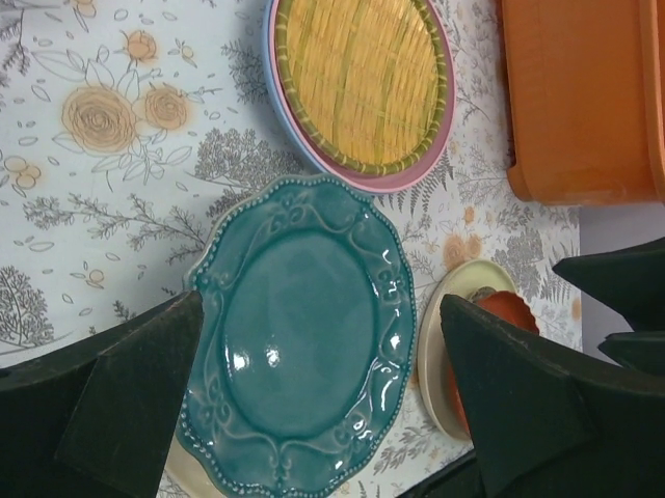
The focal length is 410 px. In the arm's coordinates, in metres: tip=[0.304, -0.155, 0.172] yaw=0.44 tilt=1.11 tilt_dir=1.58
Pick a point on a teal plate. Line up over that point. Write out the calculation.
Teal plate: pixel (303, 279)
Going straight down, the gripper lands at: (218, 295)
Gap right in the picture ~ 0.066 m
Gap up in the picture ~ 0.010 m
Picture right, in the arm's axes = (cos(yaw), sin(yaw)) = (cos(0.44), sin(0.44)) = (0.905, 0.426)
Picture up, in the arm's axes = (-sin(yaw), cos(yaw)) = (-0.426, 0.905)
Move = gap right * picture right + gap up * picture up = 0.066 * (0.905, 0.426) + 0.010 * (-0.426, 0.905) = (0.055, 0.037) m
New position = tip + move = (0.304, -0.155) + (0.055, 0.037) = (0.359, -0.118) m
Length of the move = sqrt(0.055**2 + 0.037**2) = 0.066 m
Lined up already (within 0.02 m)? 0.066 >= 0.02, so no
